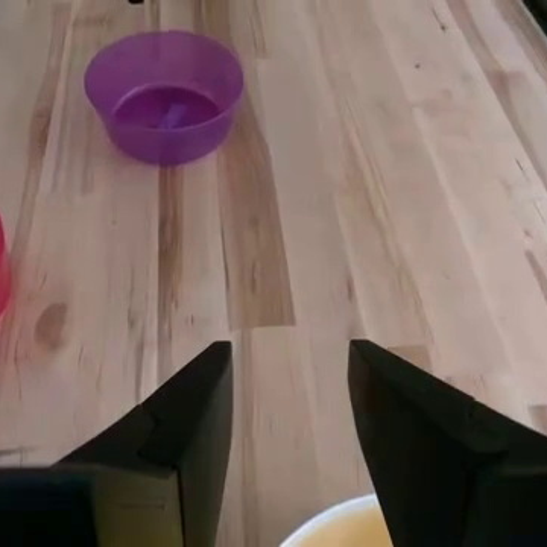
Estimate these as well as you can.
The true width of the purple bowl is 4.6 inches.
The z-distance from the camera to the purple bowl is 16.7 inches.
